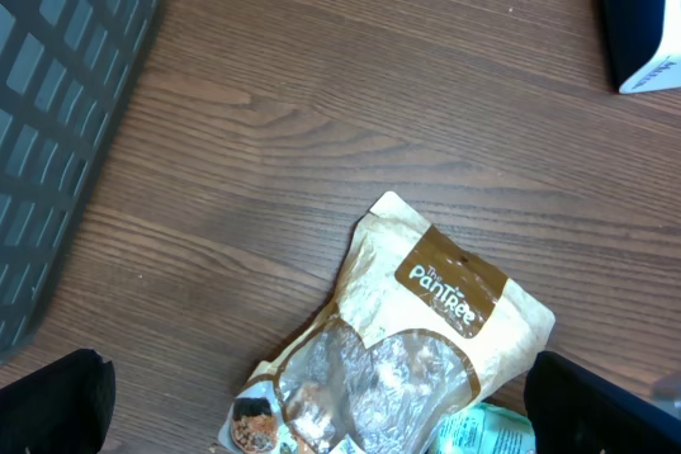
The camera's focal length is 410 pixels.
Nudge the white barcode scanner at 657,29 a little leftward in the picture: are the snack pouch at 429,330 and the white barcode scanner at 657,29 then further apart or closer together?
Closer together

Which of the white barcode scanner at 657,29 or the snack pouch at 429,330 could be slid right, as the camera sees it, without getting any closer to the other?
The white barcode scanner

